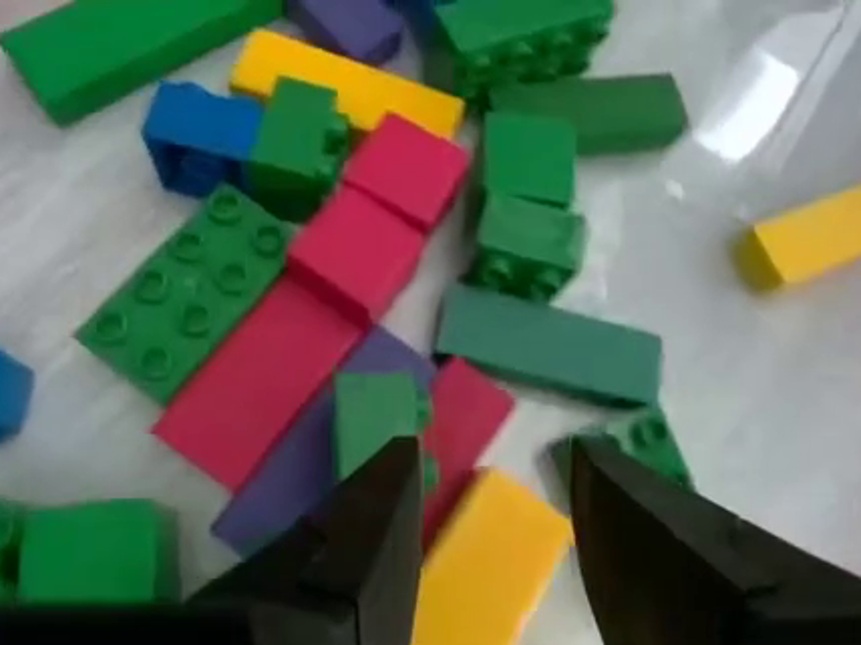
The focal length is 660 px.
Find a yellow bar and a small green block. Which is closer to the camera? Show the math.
Yellow bar: at (377, 93), depth ≈ 22.3 cm
Small green block: at (99, 545), depth ≈ 15.6 cm
Comparison: 15.6 < 22.3
Answer: small green block
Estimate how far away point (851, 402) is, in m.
0.24
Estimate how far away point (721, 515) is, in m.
0.07
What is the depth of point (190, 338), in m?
0.18
